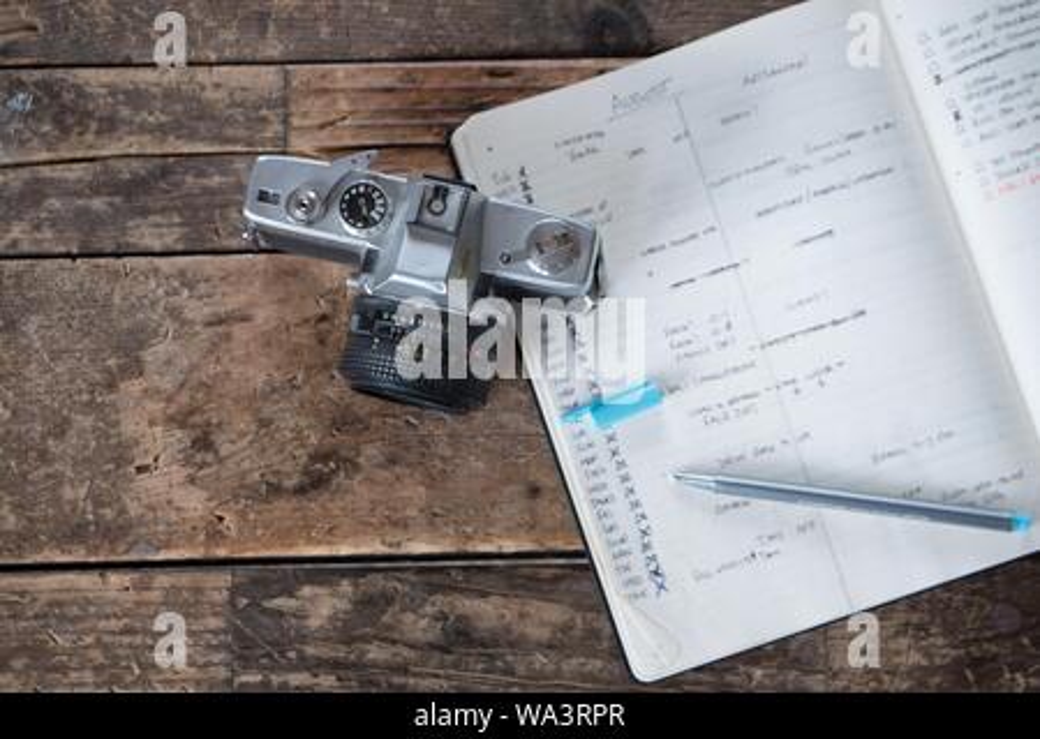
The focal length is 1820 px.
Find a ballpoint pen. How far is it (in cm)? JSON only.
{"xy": [856, 499], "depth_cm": 74.2}
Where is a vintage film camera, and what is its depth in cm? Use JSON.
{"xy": [414, 255], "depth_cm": 68.2}
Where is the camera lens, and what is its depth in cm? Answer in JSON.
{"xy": [382, 361], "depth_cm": 71.5}
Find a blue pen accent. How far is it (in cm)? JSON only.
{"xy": [618, 407], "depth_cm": 75.4}
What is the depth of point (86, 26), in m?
0.787
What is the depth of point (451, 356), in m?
0.718
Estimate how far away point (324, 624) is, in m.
0.760
